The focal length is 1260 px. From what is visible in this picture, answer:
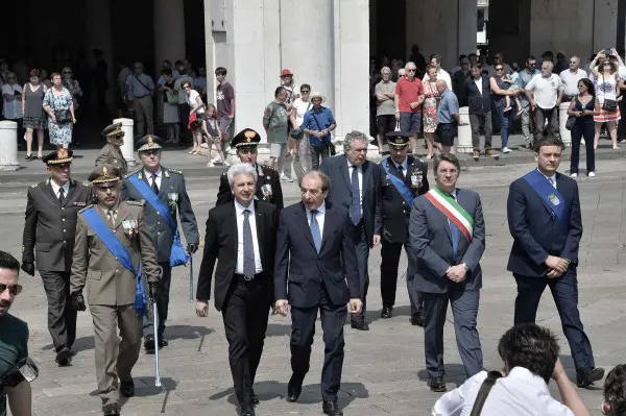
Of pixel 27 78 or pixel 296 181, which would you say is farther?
pixel 27 78

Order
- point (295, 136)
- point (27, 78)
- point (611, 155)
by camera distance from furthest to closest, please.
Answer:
point (27, 78), point (611, 155), point (295, 136)

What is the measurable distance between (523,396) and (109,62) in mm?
33077

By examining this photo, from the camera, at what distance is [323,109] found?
18172 mm

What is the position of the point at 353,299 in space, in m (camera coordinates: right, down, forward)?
(0.28, 0.63, 8.66)

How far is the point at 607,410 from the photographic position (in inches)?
189

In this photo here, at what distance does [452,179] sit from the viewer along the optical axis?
354 inches

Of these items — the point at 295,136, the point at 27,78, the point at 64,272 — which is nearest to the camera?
the point at 64,272

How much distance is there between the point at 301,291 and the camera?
8641mm

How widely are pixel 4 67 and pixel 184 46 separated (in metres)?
5.34

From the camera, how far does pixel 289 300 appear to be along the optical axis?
8711mm

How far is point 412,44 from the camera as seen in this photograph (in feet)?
109

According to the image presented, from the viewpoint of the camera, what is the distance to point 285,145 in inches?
799

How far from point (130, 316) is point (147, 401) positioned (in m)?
0.65

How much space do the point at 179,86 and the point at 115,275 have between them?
54.1 feet

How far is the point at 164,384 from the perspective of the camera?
9578 mm

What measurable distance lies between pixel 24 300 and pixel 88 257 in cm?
377

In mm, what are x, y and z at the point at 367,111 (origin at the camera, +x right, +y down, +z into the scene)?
(1003, -1777, 23016)

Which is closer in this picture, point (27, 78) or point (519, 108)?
point (519, 108)

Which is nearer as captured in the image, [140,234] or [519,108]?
[140,234]

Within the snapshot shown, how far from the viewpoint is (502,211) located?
56.6 feet

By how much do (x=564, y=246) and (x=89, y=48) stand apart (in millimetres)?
30726

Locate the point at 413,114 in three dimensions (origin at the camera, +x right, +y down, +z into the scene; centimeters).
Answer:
(178, -166, 2217)
